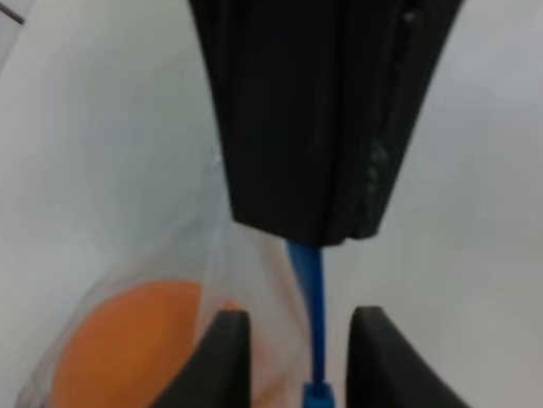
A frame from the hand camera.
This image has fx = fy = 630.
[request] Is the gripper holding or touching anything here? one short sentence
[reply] Nothing is clearly held between the two black fingertips, though a thin blue rod runs down between them.
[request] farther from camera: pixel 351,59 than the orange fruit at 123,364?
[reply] no
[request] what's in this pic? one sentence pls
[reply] A blurry close-up shows dark gripper parts and a narrow blue piece in front of a pale surface, with a rounded orange item in see-through plastic at the lower left.
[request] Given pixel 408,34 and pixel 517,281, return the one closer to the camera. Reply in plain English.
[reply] Pixel 408,34, it seems.
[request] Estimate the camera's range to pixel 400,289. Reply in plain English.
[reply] Roughly 26.6 cm.
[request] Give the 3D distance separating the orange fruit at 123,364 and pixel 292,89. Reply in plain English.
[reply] Straight line: 17.2 cm.
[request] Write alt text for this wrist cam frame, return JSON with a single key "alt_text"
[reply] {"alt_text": "Blurry close-up of black gripper parts and a thin blue rod, with a round orange object in clear plastic on a pale surface."}
